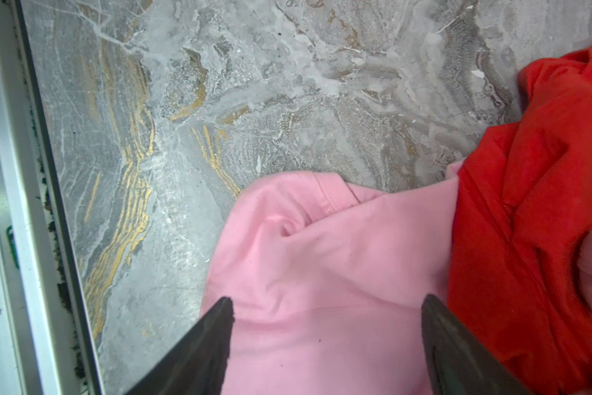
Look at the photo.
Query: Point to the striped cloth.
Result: No striped cloth in this image.
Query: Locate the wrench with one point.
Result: Wrench not found.
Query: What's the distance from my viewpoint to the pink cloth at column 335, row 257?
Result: 165 mm.
